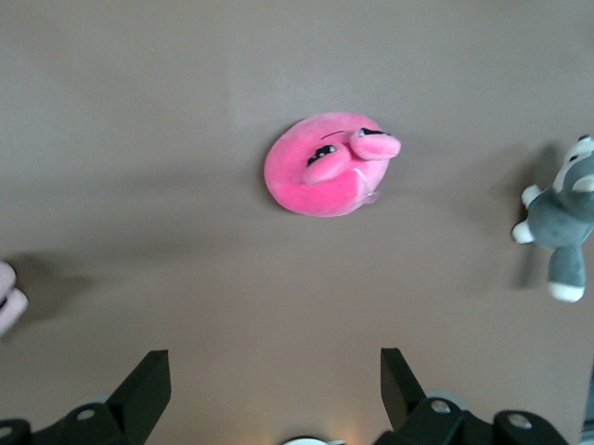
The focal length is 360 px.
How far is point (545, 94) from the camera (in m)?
0.644
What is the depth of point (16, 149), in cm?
54.3
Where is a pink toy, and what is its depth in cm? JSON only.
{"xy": [327, 166], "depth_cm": 43.4}
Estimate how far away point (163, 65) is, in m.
0.545
